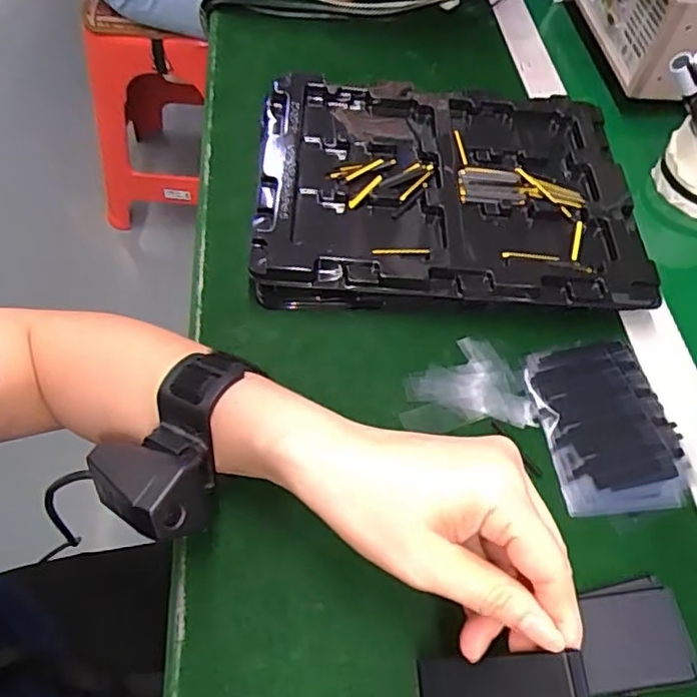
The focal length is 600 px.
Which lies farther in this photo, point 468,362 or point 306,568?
point 468,362

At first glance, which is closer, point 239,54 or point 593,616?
point 593,616

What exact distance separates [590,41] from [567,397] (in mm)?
431

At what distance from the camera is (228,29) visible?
570 mm

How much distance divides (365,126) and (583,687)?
1.387 ft

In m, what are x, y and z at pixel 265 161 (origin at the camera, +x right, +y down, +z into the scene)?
(-0.059, -0.133, 0.427)

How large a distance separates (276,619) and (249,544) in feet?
0.129

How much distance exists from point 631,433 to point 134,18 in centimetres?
102.2

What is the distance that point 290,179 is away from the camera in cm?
42.5

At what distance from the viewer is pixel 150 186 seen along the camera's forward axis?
1279mm

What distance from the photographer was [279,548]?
0.316 metres

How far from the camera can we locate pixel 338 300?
398 millimetres

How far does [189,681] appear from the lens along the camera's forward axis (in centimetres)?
28.3

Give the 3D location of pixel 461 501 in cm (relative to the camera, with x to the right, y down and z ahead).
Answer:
(4.3, 5.8, 22.9)

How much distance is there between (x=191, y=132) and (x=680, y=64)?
128.5cm

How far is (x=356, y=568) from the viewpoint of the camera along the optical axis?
1.036ft

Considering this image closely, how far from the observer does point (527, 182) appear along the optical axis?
1.478 feet

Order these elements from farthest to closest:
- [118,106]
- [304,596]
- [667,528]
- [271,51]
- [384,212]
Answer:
[118,106]
[271,51]
[384,212]
[667,528]
[304,596]

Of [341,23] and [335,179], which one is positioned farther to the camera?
[341,23]

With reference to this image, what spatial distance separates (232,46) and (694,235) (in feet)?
1.459

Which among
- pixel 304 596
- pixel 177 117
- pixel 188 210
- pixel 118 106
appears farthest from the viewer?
pixel 177 117

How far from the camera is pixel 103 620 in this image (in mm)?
510

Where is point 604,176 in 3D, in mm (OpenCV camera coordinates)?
(207, -139, 487)
